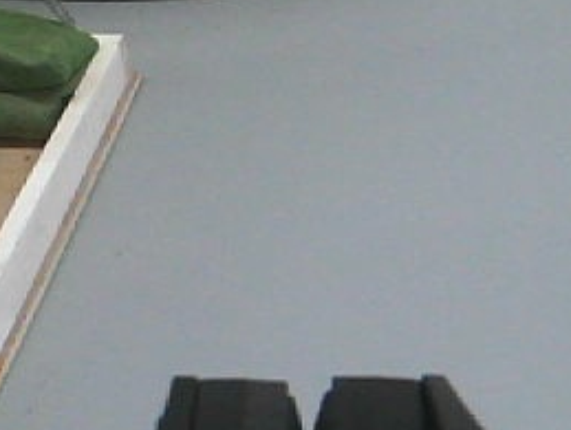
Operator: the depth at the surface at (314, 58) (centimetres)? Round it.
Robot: 189 centimetres
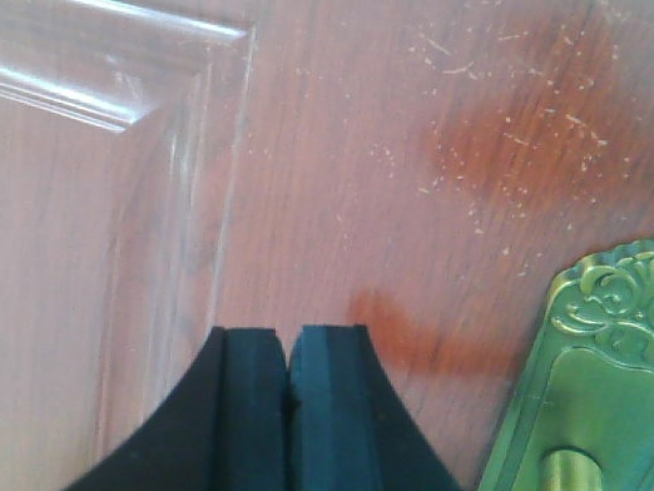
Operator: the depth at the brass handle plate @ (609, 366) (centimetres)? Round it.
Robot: 18 centimetres
